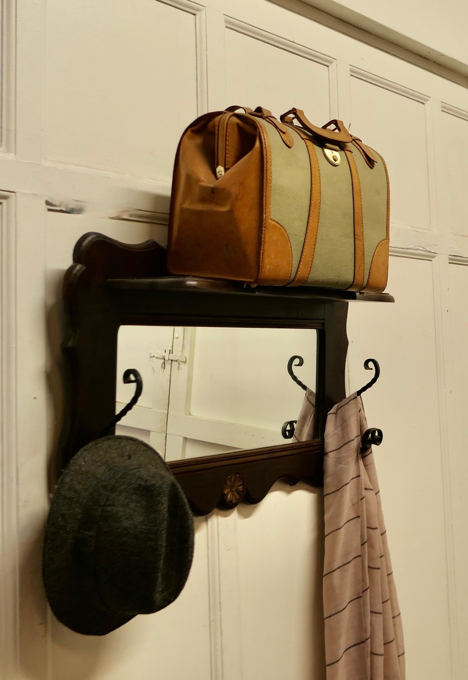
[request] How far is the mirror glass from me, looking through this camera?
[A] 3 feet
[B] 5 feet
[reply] B
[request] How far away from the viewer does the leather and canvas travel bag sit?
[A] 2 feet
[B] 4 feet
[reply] B
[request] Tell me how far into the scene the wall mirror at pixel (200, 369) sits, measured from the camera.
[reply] 5 feet
